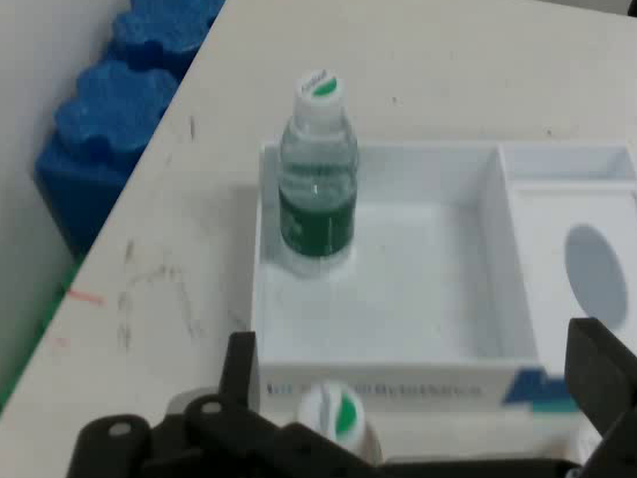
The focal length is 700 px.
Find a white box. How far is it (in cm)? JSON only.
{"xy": [447, 309], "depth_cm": 56.9}
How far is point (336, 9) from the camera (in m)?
0.794
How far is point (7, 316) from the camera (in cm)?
78.5
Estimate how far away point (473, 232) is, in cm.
61.2
